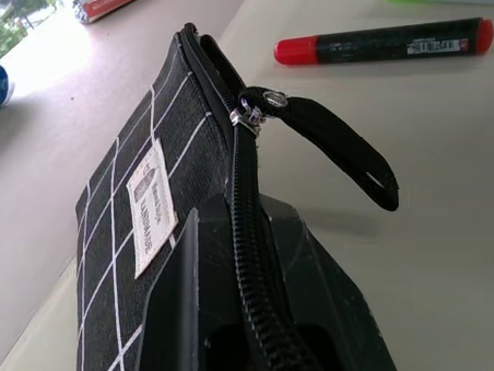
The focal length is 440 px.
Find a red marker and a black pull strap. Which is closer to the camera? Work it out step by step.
Red marker: pixel (459, 36), depth ≈ 21.5 cm
Black pull strap: pixel (314, 120), depth ≈ 11.6 cm
Comparison: 11.6 < 21.5
Answer: black pull strap
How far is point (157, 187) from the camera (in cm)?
14.9
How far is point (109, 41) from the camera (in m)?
0.47
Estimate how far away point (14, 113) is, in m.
0.42
